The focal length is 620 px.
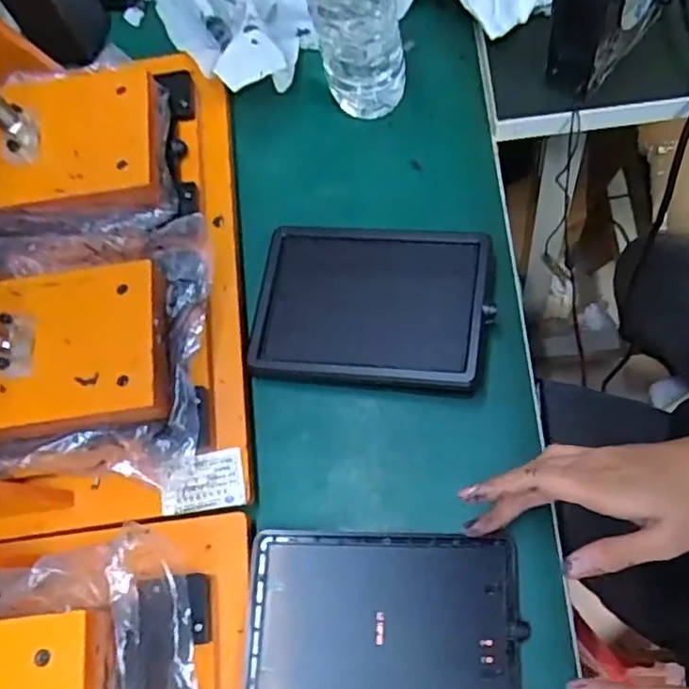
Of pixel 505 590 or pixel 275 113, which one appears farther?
pixel 275 113

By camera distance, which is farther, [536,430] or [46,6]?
[46,6]

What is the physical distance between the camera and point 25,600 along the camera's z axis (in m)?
0.34

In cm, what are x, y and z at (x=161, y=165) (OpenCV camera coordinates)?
(-12.3, -11.9, 49.0)

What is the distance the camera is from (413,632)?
1.182 feet

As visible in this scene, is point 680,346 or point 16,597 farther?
point 680,346

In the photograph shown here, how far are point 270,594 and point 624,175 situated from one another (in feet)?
3.31

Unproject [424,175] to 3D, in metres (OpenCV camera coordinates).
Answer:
(0.068, -0.126, 0.510)

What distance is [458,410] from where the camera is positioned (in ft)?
1.40

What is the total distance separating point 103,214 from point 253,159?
0.12 m

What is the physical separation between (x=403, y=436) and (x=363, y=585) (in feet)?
0.35

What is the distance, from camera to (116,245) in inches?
17.41

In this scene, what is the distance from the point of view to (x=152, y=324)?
1.394 ft

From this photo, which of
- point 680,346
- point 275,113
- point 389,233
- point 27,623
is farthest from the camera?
point 680,346

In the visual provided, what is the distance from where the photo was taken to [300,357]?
451 millimetres

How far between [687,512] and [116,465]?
33.1 centimetres

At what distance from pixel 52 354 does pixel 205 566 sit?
6.42 inches

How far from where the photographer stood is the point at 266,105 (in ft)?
1.76

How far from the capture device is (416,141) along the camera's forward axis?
0.52m

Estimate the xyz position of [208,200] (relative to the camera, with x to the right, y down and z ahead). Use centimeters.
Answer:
(-9.7, -10.2, 51.5)

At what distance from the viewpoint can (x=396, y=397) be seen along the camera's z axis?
445mm

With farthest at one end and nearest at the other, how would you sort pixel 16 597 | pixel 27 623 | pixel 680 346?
pixel 680 346 > pixel 16 597 > pixel 27 623

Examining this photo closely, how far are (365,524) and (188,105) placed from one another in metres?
0.35
